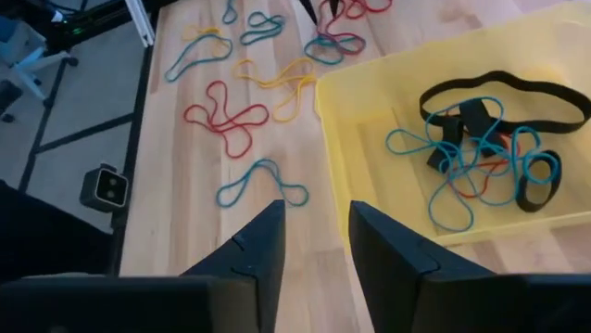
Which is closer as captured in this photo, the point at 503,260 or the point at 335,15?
the point at 503,260

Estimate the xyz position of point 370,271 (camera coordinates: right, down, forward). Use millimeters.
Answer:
(21, 30, 86)

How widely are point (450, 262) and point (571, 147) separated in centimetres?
30.4

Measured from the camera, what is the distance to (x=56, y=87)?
7.254ft

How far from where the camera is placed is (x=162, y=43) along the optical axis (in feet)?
1.812

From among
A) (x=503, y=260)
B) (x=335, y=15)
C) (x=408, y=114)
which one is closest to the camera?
(x=503, y=260)

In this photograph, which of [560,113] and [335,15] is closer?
[560,113]

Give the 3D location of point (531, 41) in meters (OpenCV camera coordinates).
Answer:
(0.233, -0.123, 0.294)

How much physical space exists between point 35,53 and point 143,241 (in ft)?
9.485

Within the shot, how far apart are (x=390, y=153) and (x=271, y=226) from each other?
0.268 m

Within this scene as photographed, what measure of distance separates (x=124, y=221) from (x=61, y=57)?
2.731m

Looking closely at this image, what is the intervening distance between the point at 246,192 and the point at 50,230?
25.64 inches

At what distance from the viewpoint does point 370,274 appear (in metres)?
0.086

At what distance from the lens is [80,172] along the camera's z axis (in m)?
1.696

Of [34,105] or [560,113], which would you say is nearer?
[560,113]

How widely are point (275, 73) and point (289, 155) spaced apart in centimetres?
13.8

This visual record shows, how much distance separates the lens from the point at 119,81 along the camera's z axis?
197.8cm

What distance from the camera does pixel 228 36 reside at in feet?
1.640

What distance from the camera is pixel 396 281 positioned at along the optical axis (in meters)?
0.070

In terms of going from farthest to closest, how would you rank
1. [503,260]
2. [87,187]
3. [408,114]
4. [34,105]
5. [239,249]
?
[34,105], [87,187], [408,114], [503,260], [239,249]

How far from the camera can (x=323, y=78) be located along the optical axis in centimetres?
31.3

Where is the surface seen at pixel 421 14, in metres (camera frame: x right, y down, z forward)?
(0.166, -0.201, 0.395)

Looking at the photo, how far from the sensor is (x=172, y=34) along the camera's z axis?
55.5 cm
